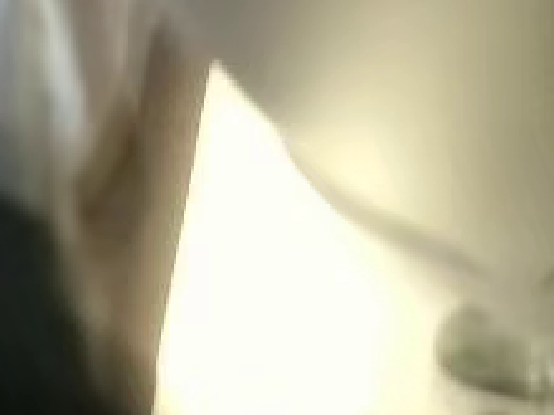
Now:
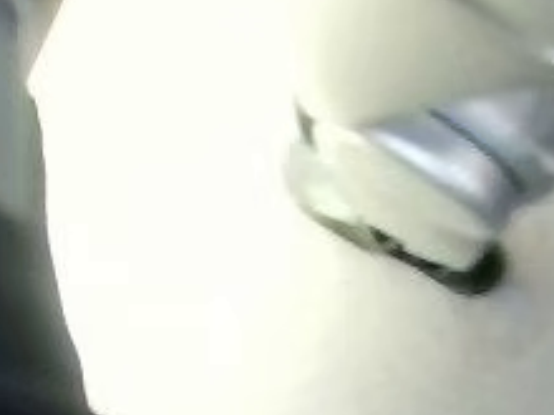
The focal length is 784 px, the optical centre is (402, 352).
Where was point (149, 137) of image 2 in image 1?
[287, 371]
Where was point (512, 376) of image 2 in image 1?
out of view
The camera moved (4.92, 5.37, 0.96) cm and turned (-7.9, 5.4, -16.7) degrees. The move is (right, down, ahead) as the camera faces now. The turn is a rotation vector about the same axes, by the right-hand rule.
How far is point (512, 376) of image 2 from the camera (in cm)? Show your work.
Same point in image 1: out of view, so can't triangulate
Estimated depth ≈ 58.5 cm
